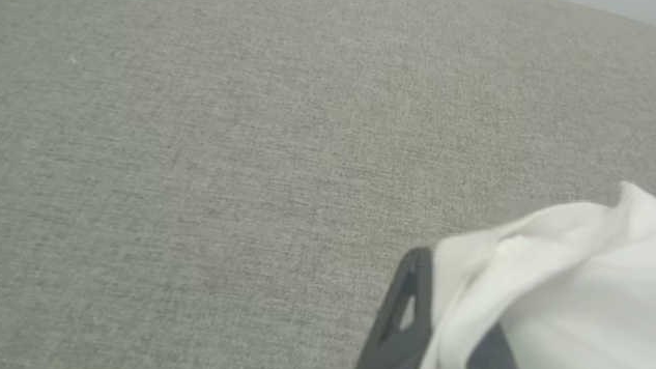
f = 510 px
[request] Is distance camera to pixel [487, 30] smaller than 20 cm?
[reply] no
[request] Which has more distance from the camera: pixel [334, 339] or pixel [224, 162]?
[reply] pixel [224, 162]
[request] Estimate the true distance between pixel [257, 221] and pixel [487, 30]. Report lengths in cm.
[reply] 21.9
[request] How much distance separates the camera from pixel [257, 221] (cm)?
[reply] 19.4
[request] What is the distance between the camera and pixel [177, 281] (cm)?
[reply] 17.6
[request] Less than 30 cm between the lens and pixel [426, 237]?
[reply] yes
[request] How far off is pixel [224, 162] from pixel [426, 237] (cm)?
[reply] 8.3
